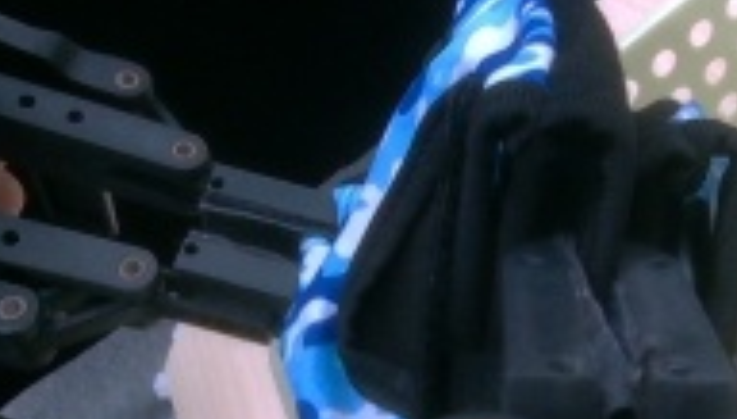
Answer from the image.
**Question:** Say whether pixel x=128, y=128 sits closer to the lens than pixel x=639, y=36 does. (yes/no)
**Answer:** yes

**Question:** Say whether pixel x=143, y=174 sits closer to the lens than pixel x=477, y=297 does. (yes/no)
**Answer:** no

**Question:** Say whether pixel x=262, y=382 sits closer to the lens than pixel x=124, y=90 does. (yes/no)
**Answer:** no

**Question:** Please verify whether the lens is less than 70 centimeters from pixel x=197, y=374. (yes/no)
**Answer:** yes

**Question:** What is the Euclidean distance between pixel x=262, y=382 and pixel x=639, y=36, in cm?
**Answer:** They're about 21.1 centimeters apart.

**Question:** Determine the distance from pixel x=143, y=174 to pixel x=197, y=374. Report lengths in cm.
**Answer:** Close to 20.4 centimeters.

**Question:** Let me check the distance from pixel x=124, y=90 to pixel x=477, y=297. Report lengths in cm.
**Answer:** Roughly 13.3 centimeters.

